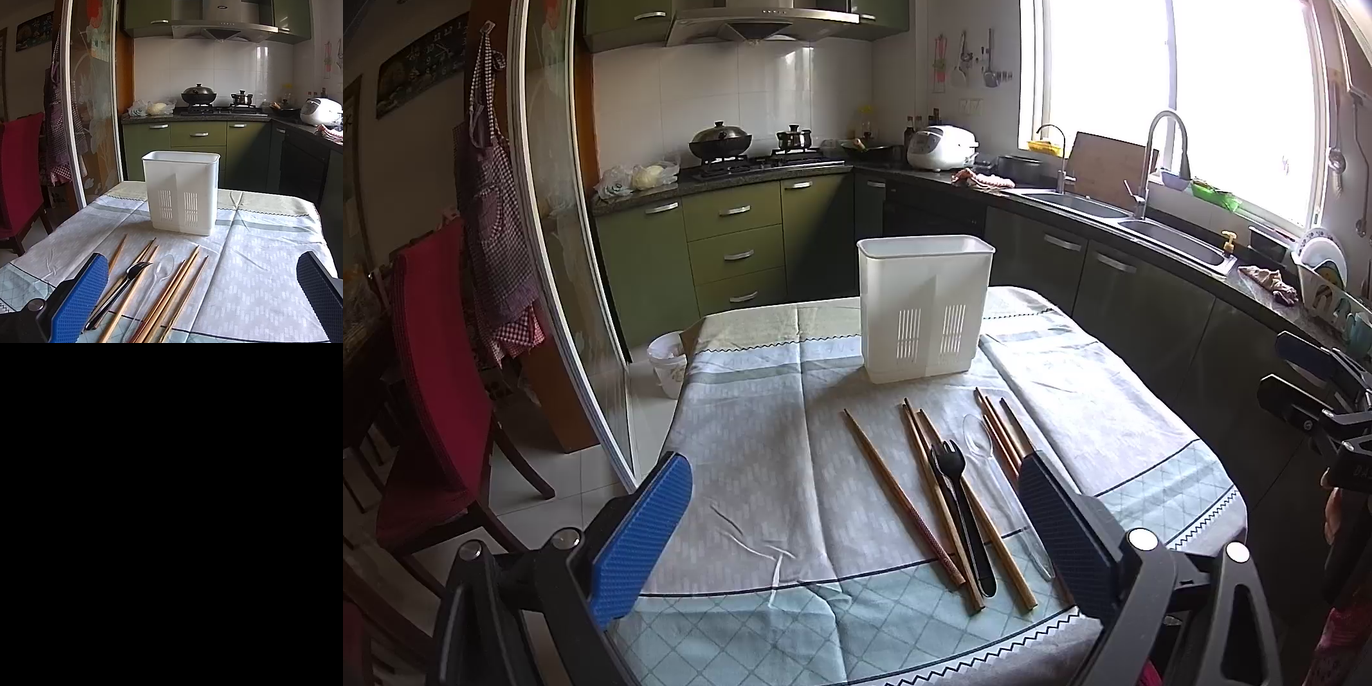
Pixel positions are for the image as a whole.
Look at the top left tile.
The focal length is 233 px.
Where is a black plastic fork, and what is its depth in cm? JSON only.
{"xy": [121, 292], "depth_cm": 31.7}
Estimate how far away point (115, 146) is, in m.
1.727
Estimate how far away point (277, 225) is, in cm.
49.0
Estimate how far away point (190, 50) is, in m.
2.015
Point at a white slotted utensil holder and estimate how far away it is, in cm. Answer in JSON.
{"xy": [181, 192], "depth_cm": 43.1}
